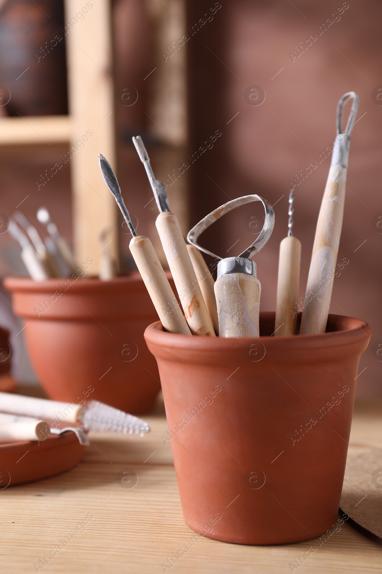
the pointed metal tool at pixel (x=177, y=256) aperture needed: 1.1 centimeters
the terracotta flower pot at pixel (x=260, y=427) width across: 11.0 centimeters
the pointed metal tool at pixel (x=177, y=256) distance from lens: 41.1 centimeters
